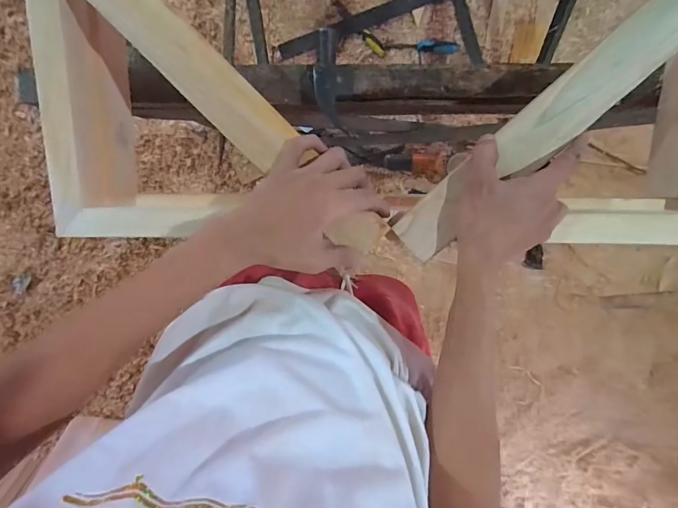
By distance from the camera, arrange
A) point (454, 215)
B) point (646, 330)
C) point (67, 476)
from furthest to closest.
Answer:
point (646, 330)
point (454, 215)
point (67, 476)

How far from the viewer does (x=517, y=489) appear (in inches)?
61.78

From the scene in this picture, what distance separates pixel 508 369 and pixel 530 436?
0.302 metres

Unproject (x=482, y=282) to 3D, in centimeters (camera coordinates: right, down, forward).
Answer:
(13.7, 2.7, 36.9)

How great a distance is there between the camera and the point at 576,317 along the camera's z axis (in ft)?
4.583

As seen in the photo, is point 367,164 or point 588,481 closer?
point 367,164

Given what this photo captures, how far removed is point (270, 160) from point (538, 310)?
1316mm

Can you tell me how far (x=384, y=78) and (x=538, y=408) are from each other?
1488 mm

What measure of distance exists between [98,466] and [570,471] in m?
1.826

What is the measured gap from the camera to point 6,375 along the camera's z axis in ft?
0.903

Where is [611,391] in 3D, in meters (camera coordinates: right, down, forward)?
(1.019, 0.516, 1.454)

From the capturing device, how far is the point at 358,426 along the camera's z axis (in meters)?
0.315

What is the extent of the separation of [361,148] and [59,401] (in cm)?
107.3

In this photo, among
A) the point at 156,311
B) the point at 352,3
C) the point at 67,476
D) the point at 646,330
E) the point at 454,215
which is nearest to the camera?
the point at 67,476

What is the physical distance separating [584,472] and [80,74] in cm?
198.6

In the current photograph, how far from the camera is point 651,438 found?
1.477m

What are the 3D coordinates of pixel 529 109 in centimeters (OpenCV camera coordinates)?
(19.1, -14.5, 38.9)

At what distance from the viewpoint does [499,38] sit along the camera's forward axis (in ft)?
4.042

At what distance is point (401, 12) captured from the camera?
3.996 feet

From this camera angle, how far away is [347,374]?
349mm

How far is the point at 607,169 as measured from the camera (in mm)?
1305

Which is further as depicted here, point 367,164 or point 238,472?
point 367,164
